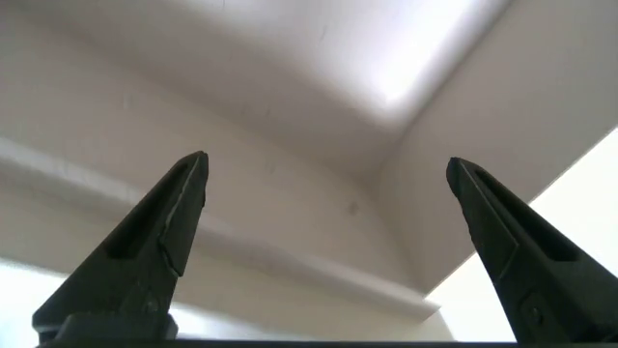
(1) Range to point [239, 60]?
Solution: Roughly 250 mm from the viewpoint.
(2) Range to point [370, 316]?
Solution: Roughly 208 mm from the viewpoint.
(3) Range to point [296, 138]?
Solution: Roughly 287 mm from the viewpoint.
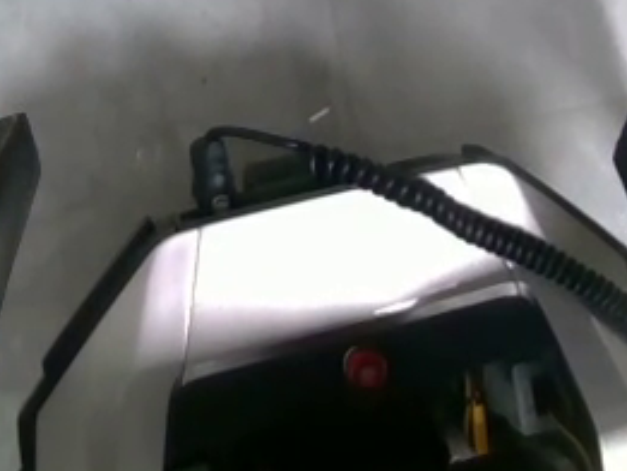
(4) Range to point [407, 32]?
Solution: Roughly 748 mm from the viewpoint.
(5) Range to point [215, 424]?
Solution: Roughly 526 mm from the viewpoint.
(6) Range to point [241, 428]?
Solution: Roughly 531 mm from the viewpoint.
